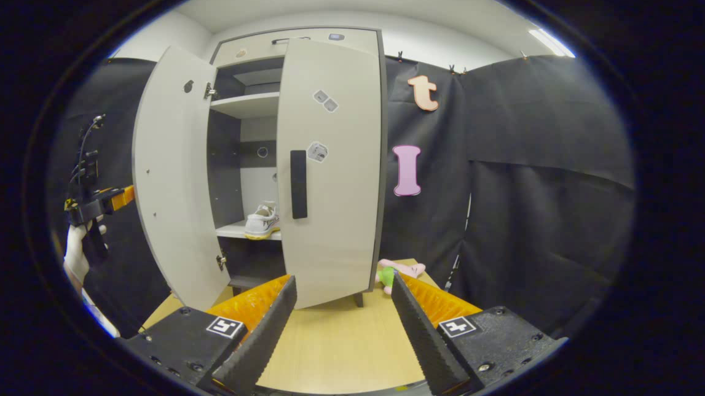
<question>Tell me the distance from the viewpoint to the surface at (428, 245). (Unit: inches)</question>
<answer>It's roughly 46.9 inches from the lens.</answer>
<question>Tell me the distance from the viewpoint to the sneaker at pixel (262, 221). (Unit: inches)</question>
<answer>It's roughly 18.5 inches from the lens.</answer>
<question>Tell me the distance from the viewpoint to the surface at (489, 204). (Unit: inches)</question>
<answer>It's roughly 36.9 inches from the lens.</answer>
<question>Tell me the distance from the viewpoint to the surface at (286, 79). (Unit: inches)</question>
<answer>It's roughly 13.6 inches from the lens.</answer>
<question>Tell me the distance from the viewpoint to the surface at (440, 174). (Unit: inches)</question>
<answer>It's roughly 43.3 inches from the lens.</answer>
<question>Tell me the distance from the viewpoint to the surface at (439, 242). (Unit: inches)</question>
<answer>It's roughly 46.9 inches from the lens.</answer>
